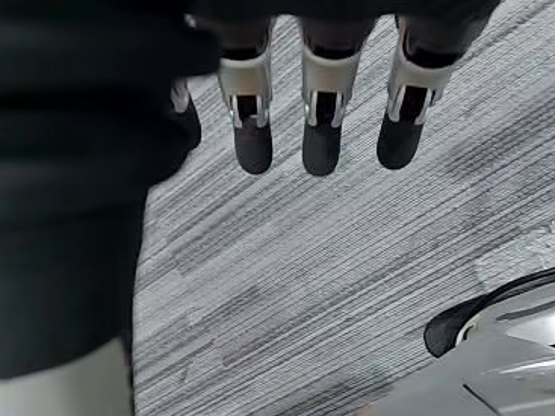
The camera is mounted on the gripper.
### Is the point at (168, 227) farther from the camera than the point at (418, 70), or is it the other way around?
the point at (168, 227)

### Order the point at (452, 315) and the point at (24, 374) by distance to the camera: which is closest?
the point at (24, 374)

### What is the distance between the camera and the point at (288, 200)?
69 centimetres

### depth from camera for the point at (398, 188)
63 centimetres

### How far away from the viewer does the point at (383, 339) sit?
61 centimetres

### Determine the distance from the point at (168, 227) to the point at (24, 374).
74 centimetres

